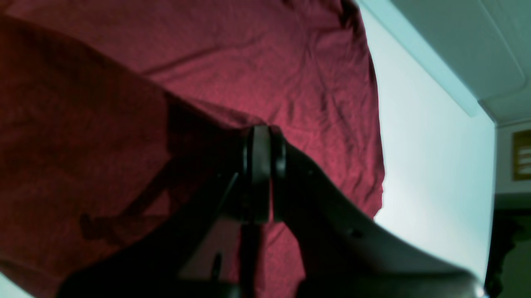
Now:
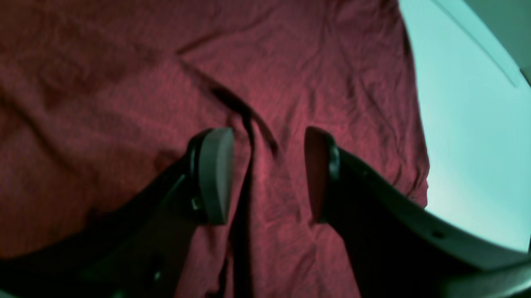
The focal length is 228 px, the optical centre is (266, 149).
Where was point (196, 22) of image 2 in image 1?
[201, 37]
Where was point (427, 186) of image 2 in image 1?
[382, 191]
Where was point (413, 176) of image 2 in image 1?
[372, 181]
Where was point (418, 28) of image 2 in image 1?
[384, 61]
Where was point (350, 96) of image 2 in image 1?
[323, 109]
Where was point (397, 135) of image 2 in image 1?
[360, 146]
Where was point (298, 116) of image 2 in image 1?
[278, 121]
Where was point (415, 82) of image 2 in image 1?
[378, 105]
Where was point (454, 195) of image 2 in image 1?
[406, 201]
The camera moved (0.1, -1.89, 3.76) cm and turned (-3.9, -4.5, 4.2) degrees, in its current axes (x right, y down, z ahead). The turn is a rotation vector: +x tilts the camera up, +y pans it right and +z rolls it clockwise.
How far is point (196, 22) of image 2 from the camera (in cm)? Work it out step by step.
Match in image 1: (201, 37)
Lens distortion: small
With the camera's turn undone = (201, 37) rotated by (3.9, 4.5, -4.2) degrees = (209, 24)
Disparity in x = 209 − 196 = 13 px
Pixels from centre = 209 − 266 = -57 px
Depth = (focal length × move right − pixels from centre × move ahead) ÷ disparity = (228 × 0.1 − (-57) × 3.76) ÷ 13 = (22.8 − (-214.32)) ÷ 13 = 237.12 ÷ 13 = 18.2 cm
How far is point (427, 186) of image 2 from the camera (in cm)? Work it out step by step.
Match in image 1: (382, 191)
Lens distortion: small
With the camera's turn undone = (382, 191) rotated by (3.9, 4.5, -4.2) degrees = (407, 167)
Disparity in x = 407 − 427 = -20 px
Pixels from centre = 407 − 266 = 141 px
Depth = (focal length × move right − pixels from centre × move ahead) ÷ disparity = (228 × 0.1 − 141 × 3.76) ÷ (-20) = (22.8 − 530.16) ÷ (-20) = -507.36 ÷ (-20) = 25.4 cm
